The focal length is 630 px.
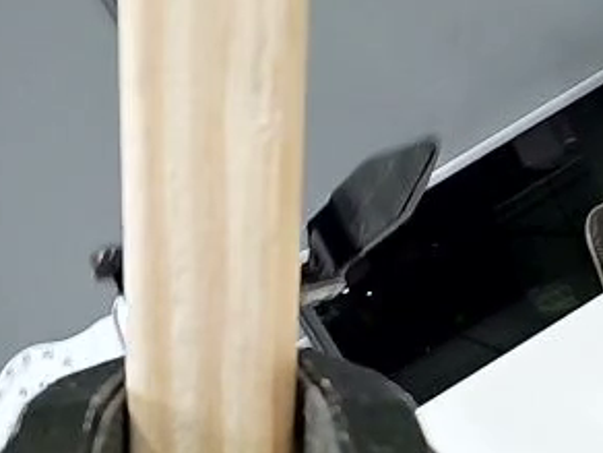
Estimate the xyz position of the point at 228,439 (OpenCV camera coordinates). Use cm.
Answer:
(-1.0, 2.9, 8.1)

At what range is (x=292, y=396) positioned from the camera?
0.086 metres

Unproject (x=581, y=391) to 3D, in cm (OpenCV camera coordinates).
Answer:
(21.1, 12.7, 49.4)

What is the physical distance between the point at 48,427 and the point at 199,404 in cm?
2.0

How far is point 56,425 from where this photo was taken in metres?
0.070

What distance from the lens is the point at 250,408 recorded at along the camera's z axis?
0.082 m

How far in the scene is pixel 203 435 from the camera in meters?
0.080

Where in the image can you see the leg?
(207, 207)

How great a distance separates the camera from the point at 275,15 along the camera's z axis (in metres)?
0.082

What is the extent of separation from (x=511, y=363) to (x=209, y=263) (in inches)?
22.09

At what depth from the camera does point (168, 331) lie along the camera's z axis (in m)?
0.079

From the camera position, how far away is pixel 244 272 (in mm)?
80

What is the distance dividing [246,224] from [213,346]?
0.016 meters

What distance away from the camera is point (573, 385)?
0.505 m
